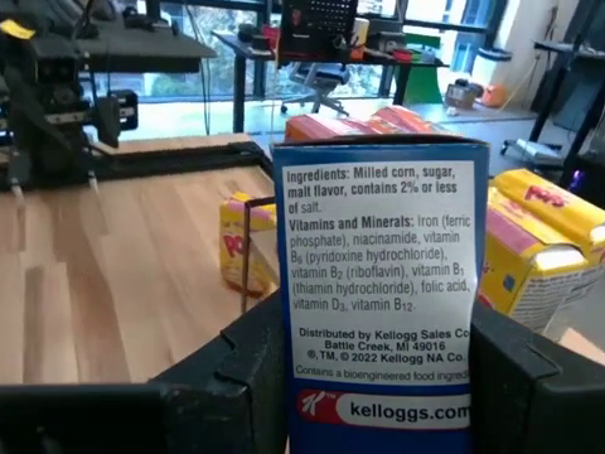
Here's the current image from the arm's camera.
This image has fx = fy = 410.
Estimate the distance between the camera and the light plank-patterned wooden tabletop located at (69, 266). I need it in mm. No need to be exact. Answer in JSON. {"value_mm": 547}
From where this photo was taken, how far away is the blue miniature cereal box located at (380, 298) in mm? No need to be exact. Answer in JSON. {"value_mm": 79}
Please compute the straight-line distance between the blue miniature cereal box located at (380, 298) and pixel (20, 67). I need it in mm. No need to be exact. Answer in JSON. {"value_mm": 630}
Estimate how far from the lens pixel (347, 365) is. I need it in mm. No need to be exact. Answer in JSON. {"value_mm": 80}
